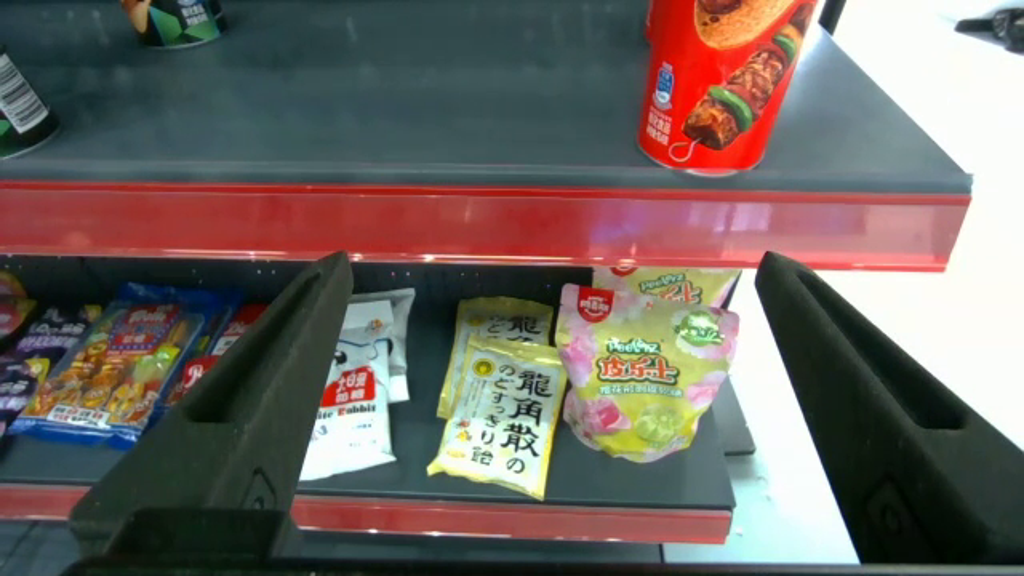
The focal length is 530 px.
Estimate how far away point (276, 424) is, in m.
0.085
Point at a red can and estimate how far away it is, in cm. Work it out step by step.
Pixel: (727, 42)
Endpoints: (649, 76), (786, 89)
Size in the image = √((786 − 649)² + (89 − 76)²) = 138 px
Real size ≈ 6.1 cm
Distance = focal length × real size ÷ size in the image = 530 × 6.1 ÷ 138 = 23.4 cm
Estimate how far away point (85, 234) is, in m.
0.271
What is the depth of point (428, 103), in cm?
32.2
